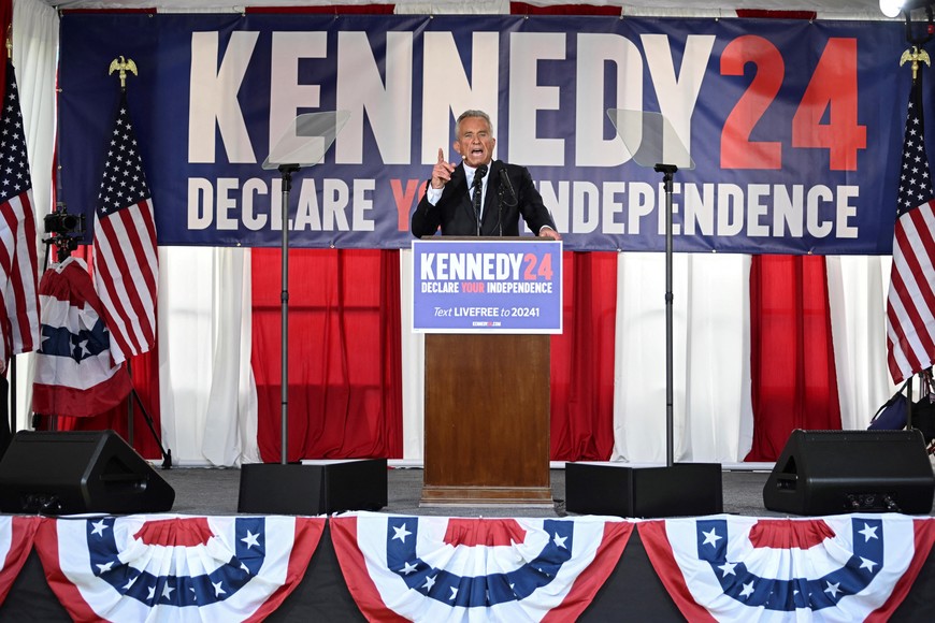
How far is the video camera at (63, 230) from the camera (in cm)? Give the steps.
Endpoints: (63, 203), (58, 262)
Actual size ≈ 33.9 cm
Apparent size = sqrt((63 - 58)^2 + (262 - 203)^2) = 59 px
Focal length ≈ 1090 px
Depth = focal length * actual size / apparent size = 1090 * 33.9 / 59 = 626.3 cm
